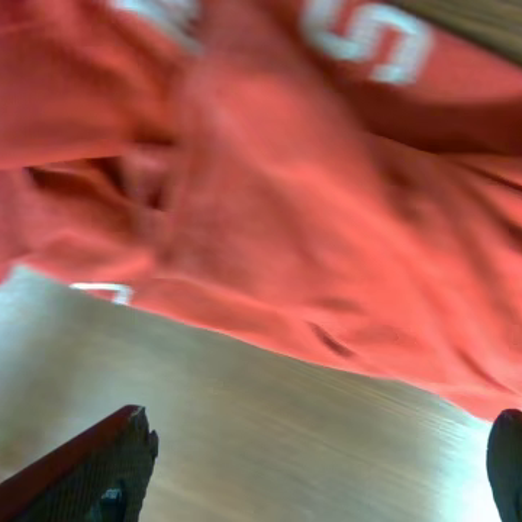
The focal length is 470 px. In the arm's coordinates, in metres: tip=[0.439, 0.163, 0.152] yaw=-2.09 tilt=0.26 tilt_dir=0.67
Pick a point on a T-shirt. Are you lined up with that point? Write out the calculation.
T-shirt: at (276, 167)
Spot straight below the gripper: (386, 253)
Error right in the image ~ -0.048 m
Error up in the image ~ 0.035 m
Image right, in the arm's axes = (cos(yaw), sin(yaw)) = (cos(-2.09), sin(-2.09)) = (-0.496, -0.868)
Image up, in the arm's axes = (-sin(yaw), cos(yaw)) = (0.868, -0.496)
Move = error right * image right + error up * image up = -0.048 * (-0.496, -0.868) + 0.035 * (0.868, -0.496) = (0.054, 0.024) m
New position = tip + move = (0.439, 0.163) + (0.054, 0.024) = (0.493, 0.187) m
Length of the move = sqrt(0.054**2 + 0.024**2) = 0.059 m
Lined up (within 0.02 m)? 0.059 >= 0.02, so no
